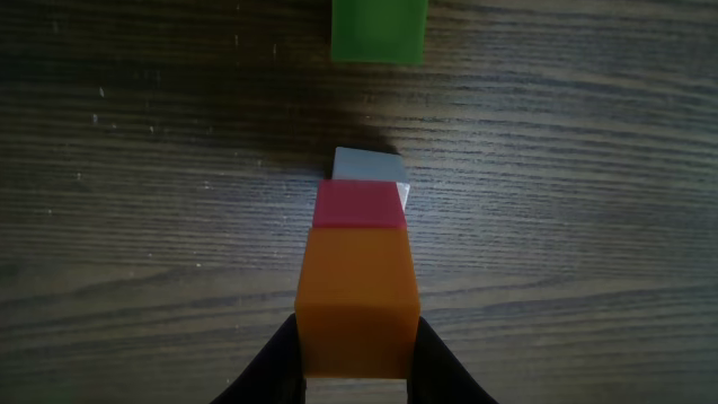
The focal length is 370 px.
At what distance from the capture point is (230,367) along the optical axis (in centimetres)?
19.9

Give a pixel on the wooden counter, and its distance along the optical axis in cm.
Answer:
(585, 225), 16.3 cm

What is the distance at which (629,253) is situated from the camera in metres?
0.171

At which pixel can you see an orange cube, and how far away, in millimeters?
(359, 298), 77 millimeters

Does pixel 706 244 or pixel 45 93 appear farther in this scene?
pixel 706 244

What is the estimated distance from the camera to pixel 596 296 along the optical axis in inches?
7.22

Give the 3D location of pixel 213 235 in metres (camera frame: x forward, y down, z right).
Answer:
(0.159, 0.015, -0.064)

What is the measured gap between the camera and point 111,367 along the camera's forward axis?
19.6 centimetres

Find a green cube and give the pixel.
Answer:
(378,31)

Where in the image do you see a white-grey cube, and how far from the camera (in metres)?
[369, 166], 0.134 metres

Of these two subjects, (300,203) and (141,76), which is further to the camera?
(300,203)

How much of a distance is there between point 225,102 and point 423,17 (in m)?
0.075

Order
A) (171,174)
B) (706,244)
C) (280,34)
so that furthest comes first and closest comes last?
1. (706,244)
2. (171,174)
3. (280,34)

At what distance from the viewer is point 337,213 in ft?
0.328

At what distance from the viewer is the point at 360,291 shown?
0.079 m

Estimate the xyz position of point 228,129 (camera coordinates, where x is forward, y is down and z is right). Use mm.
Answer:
(137, -27, -49)

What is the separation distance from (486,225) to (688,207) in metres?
0.088

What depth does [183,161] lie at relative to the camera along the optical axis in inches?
5.60

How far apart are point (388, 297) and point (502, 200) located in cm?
9.7

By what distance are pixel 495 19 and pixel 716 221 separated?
0.140 metres

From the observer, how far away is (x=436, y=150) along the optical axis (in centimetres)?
14.4

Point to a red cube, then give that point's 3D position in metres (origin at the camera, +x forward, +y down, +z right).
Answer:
[360, 207], at (0.103, 0.001, 0.000)
